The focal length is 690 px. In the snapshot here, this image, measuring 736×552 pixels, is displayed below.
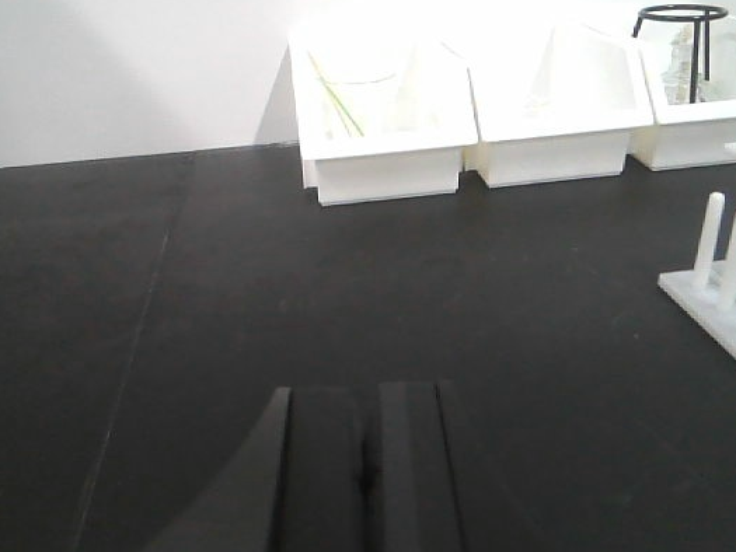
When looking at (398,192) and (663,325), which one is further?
(398,192)

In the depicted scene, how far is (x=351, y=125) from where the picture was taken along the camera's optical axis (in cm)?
67.7

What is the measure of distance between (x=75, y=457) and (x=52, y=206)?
385 mm

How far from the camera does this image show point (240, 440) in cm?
37.2

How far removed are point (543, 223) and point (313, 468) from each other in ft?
1.695

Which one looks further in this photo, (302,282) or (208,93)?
(208,93)

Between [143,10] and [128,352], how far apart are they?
0.447m

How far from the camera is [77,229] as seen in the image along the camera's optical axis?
631 mm

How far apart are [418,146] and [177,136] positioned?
34.0cm

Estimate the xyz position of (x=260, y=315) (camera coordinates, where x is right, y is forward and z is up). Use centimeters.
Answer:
(-7.5, 48.2, -2.8)

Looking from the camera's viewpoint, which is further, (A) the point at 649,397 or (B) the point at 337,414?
(A) the point at 649,397

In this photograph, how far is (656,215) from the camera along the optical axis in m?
0.584

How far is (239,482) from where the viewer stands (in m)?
0.088

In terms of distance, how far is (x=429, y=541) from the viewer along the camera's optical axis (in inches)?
3.07

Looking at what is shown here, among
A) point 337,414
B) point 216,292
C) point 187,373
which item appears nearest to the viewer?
point 337,414

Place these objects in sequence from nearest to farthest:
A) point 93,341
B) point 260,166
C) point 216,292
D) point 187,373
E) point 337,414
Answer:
point 337,414 → point 187,373 → point 93,341 → point 216,292 → point 260,166

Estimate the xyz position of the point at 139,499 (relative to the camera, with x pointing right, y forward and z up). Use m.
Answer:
(-0.111, 0.339, -0.109)

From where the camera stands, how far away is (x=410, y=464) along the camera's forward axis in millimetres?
91

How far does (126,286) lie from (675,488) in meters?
0.396

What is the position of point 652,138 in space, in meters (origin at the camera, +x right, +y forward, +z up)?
(0.267, 0.655, 0.130)

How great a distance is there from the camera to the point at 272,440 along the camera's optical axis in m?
0.098

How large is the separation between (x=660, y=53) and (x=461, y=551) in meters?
0.734

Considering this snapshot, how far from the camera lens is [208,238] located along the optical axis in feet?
1.961
